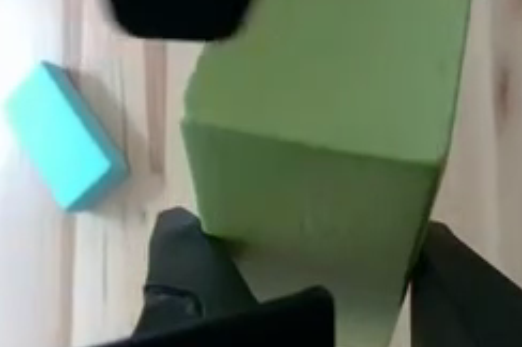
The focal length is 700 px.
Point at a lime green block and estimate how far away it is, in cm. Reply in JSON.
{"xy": [321, 97], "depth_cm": 7.7}
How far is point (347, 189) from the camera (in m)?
0.078
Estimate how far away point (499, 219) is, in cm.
23.9
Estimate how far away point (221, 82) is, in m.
0.078
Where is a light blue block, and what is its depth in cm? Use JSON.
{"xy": [73, 155], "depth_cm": 28.2}
